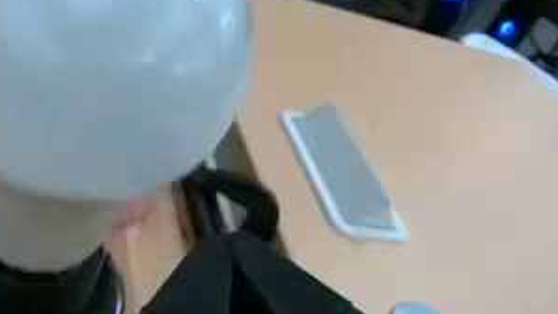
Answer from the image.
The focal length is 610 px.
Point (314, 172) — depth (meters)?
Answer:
About 0.625 m
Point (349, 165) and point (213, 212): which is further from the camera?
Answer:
Point (349, 165)
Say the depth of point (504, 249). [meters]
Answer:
About 0.684 m
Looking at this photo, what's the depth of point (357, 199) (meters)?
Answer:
About 0.596 m
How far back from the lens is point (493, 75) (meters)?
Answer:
About 1.170 m
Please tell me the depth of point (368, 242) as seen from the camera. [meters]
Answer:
About 0.582 m
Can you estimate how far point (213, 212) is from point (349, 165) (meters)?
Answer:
About 0.179 m
